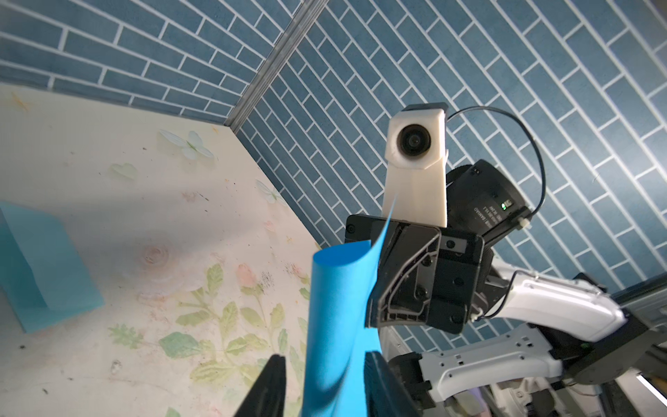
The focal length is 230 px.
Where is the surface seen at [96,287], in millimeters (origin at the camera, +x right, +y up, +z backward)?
(-269, -69, -273)

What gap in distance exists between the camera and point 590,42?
470mm

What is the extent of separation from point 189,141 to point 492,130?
715 millimetres

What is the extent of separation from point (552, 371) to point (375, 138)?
55.3cm

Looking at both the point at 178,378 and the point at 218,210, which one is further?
the point at 218,210

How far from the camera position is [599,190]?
515mm

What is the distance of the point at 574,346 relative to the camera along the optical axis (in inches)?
12.81

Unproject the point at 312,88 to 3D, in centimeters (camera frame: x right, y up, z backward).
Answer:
(-4.0, 35.9, -66.7)

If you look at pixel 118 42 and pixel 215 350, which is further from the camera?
pixel 118 42

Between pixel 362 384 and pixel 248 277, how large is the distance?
14.75 inches

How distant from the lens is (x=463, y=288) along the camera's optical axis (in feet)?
0.53

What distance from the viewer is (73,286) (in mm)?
259

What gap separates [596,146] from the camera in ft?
1.64

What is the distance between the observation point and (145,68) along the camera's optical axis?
467 mm

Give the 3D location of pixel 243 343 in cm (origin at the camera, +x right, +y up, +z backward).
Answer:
(-12.9, -17.5, -36.5)

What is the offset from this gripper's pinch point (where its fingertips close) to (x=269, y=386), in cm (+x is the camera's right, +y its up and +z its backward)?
(-1.8, 0.2, 2.1)

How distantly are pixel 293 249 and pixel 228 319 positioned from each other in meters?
0.27

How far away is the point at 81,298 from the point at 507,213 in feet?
1.45

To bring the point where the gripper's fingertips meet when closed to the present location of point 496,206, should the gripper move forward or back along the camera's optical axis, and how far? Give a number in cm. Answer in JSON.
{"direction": "forward", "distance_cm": 11.3}

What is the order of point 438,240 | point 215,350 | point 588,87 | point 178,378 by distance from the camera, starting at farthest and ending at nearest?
point 588,87, point 215,350, point 178,378, point 438,240

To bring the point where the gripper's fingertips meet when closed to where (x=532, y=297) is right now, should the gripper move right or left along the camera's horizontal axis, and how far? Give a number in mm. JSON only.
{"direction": "right", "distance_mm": 249}

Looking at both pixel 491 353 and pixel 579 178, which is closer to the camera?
pixel 491 353

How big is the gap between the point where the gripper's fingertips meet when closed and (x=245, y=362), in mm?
319

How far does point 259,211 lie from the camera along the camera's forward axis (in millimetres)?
590

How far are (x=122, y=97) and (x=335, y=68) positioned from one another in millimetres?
494

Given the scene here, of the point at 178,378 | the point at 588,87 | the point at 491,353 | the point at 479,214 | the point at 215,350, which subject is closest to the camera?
the point at 479,214

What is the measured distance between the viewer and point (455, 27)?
534 mm
